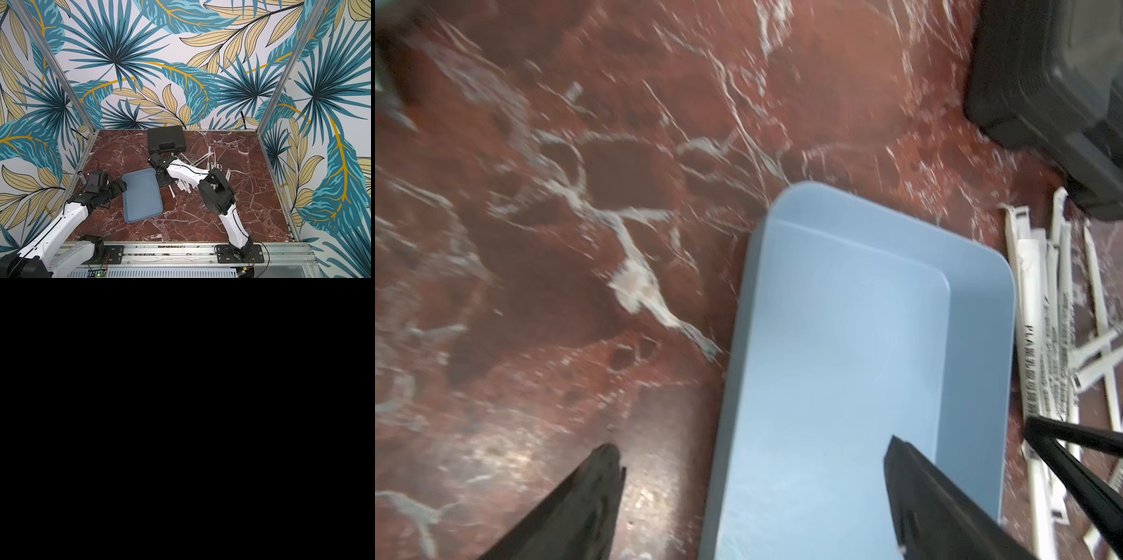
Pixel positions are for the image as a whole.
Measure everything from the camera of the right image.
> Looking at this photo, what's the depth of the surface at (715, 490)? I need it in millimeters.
167 millimeters
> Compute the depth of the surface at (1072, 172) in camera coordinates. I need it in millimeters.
267 millimeters
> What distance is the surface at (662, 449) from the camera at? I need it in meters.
0.161 meters
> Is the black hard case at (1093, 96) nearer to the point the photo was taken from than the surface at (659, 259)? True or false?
False
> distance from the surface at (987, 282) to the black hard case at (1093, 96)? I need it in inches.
5.3 inches
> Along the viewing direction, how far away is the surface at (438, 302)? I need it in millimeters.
131 millimeters
